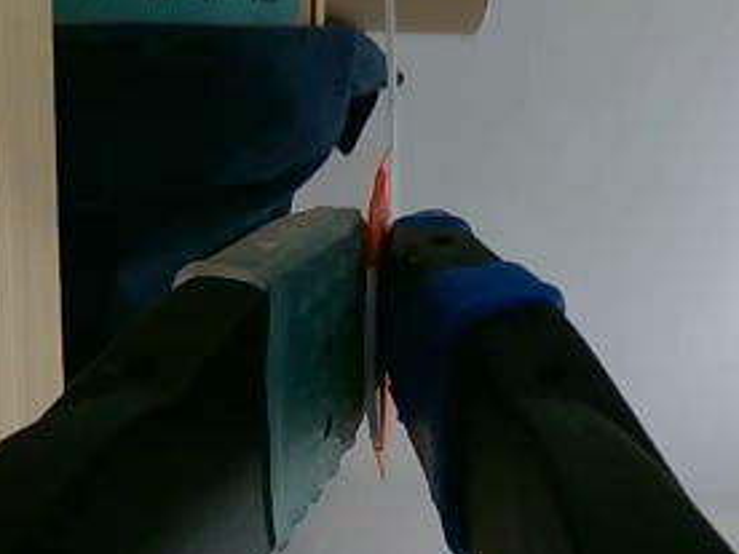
Q1. Distance between the surface at x=277, y=49 and the surface at x=491, y=60 please
Tell me briefly.
A1. Estimated: 0.77 m.

Q2. Distance between the surface at x=662, y=234 and the surface at x=322, y=544 please
Tell me briefly.
A2. Estimated: 1.40 m.

Q3. Distance between the surface at x=571, y=156 and the surface at x=609, y=52 please
Tell me briefly.
A3. Estimated: 0.21 m.

Q4. Estimate the distance between the camera and the surface at x=662, y=234. Tell me briefly.
A4. About 1.57 m.

Q5. Pick the nearer of the surface at x=571, y=156 and the surface at x=322, y=544. Tell me briefly.
A5. Pretty sure it's the surface at x=571, y=156.

Q6. Depth reading at the surface at x=609, y=52? Tell me briefly.
A6. The camera is 1.26 m from the surface at x=609, y=52.

Q7. Is the surface at x=28, y=145 or the surface at x=277, y=49 the nearer one? Tell me briefly.
A7. The surface at x=28, y=145 sits closer.

Q8. Looking at this photo, what's the depth of the surface at x=491, y=60? Tell me briefly.
A8. Close to 1.29 m.

